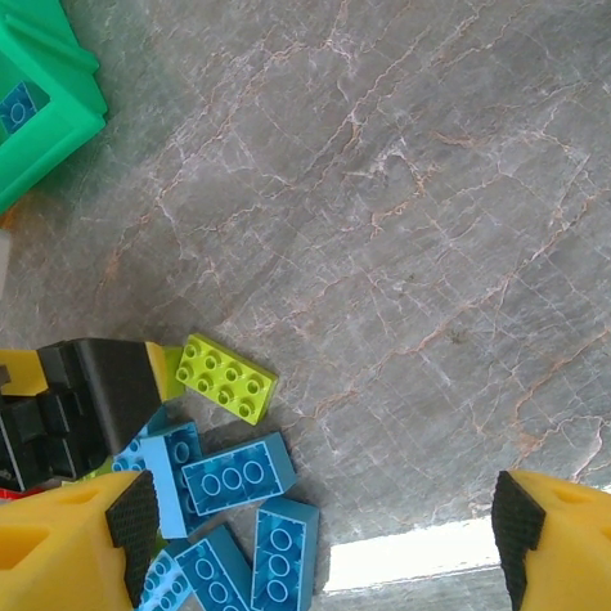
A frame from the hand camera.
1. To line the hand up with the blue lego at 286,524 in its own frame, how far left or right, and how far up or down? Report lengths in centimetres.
Left 2.1 centimetres and down 16.8 centimetres.
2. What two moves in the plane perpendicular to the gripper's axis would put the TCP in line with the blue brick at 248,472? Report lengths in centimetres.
Left 4.3 centimetres and down 14.4 centimetres.
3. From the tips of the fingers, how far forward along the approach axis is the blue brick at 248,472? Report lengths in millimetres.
About 152 millimetres.
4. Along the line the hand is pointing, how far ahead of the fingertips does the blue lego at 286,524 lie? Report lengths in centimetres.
About 13.6 centimetres.
